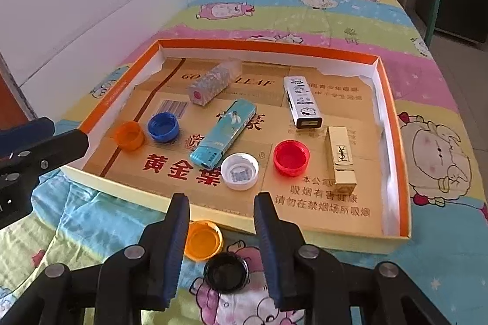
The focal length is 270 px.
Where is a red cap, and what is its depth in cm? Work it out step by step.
Position in the image: (291, 156)
Edges: (273, 153), (308, 162)
Span in pixels = sqrt((308 - 273)**2 + (162 - 153)**2) = 36 px
Real span ~ 3.1 cm
Distance from the camera = focal length * real span / span in pixels = 270 * 3.1 / 36 = 23.2 cm
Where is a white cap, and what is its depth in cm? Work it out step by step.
Position in the image: (239, 168)
Edges: (221, 171), (258, 171)
Span in pixels = 258 - 221 = 37 px
Real span ~ 3.1 cm
Distance from the camera = focal length * real span / span in pixels = 270 * 3.1 / 37 = 22.6 cm
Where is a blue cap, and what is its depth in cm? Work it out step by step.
Position in the image: (164, 128)
Edges: (150, 134), (177, 120)
Span in pixels = sqrt((177 - 150)**2 + (134 - 120)**2) = 30 px
Real span ~ 3.1 cm
Distance from the camera = focal length * real span / span in pixels = 270 * 3.1 / 30 = 27.9 cm
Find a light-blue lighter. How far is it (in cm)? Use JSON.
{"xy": [213, 148], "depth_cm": 23.3}
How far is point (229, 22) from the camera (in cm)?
45.9
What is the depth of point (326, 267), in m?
0.070
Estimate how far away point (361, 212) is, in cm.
18.5
